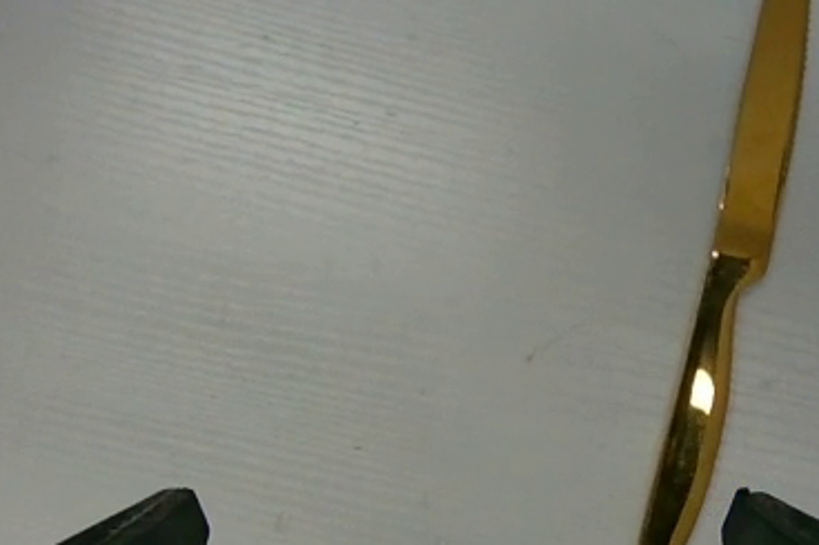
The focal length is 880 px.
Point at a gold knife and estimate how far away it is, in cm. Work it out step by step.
Position in the image: (768, 107)
Edge pixels: (714, 239), (768, 252)
Size in the image = √((768 - 714)² + (252 - 239)²) = 56 px
Physical size ≈ 1.7 cm
Depth = focal length · physical size / size in the image = 880 · 1.7 / 56 = 26.7 cm
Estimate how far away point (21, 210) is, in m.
0.292
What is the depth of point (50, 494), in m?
0.293
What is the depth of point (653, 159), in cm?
27.7
